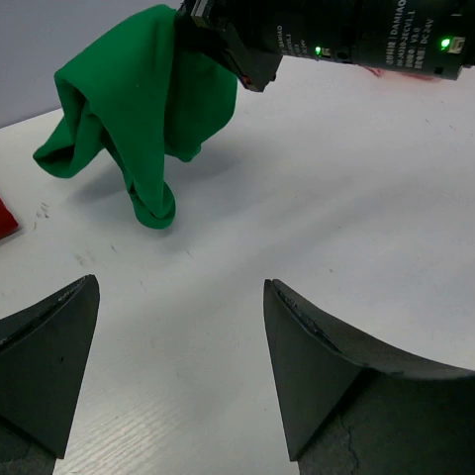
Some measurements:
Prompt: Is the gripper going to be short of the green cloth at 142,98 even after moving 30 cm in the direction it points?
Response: Nope.

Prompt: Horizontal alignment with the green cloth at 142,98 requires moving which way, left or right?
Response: Left.

